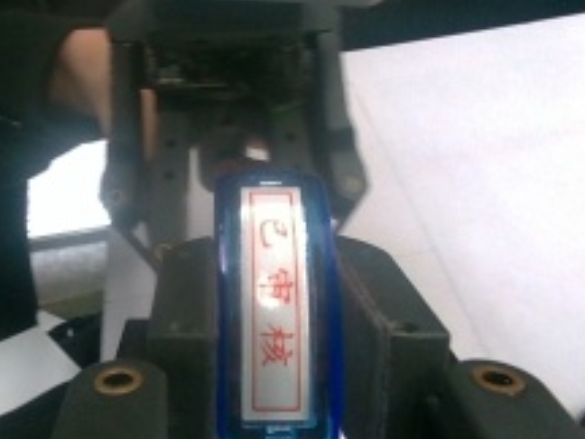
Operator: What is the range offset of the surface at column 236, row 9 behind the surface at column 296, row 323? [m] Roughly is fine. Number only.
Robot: 0.06
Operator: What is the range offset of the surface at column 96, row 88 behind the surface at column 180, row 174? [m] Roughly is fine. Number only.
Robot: 0.09
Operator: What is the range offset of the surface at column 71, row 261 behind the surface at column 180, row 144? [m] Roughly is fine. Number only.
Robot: 1.17
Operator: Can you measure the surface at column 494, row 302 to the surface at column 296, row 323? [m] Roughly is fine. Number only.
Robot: 0.26
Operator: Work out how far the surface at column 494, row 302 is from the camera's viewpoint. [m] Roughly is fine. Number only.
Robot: 0.33
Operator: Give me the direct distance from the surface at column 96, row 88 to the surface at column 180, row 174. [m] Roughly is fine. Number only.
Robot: 0.11
